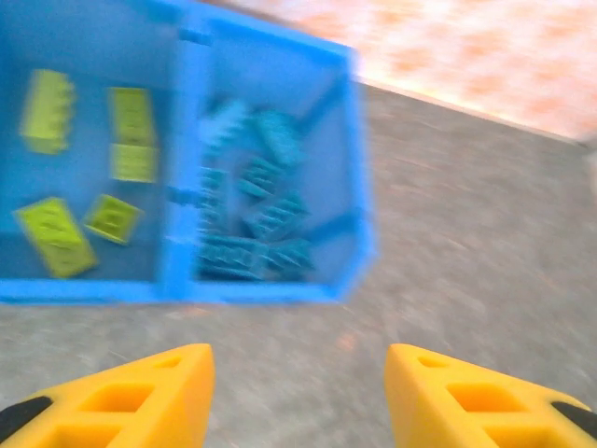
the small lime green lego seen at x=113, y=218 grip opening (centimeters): 3.6
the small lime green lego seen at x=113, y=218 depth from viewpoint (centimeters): 31.4
